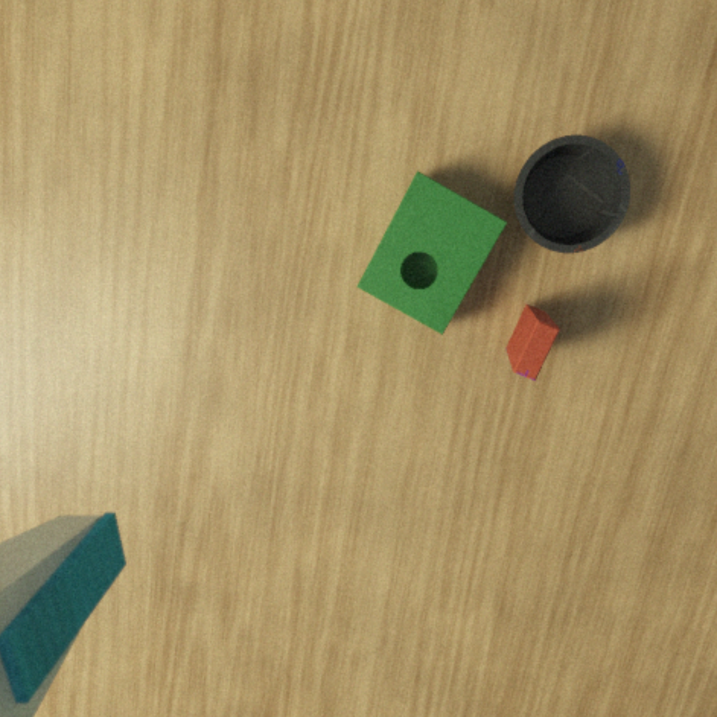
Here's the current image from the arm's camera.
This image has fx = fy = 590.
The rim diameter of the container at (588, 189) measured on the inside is 49 millimeters.
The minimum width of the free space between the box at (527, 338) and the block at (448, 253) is 34 millimeters.
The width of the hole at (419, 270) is 20 millimeters.
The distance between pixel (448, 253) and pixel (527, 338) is 60 millimeters.
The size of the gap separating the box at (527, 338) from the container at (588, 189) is 32 millimeters.
